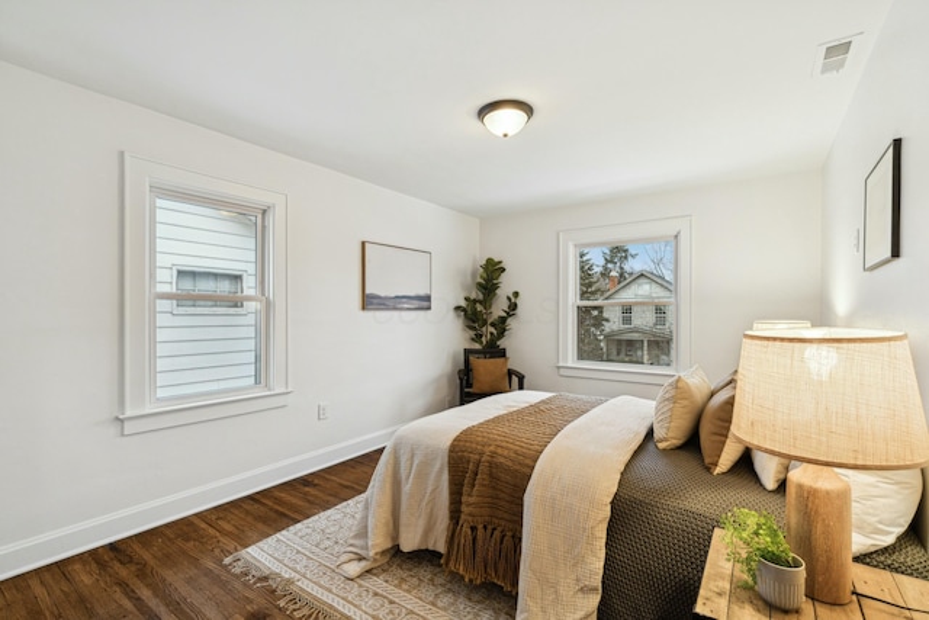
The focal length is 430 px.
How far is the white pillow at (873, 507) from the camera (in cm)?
119.4
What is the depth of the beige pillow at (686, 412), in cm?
193.2
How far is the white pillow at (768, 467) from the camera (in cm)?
152.1
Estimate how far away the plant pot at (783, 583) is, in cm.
96.4
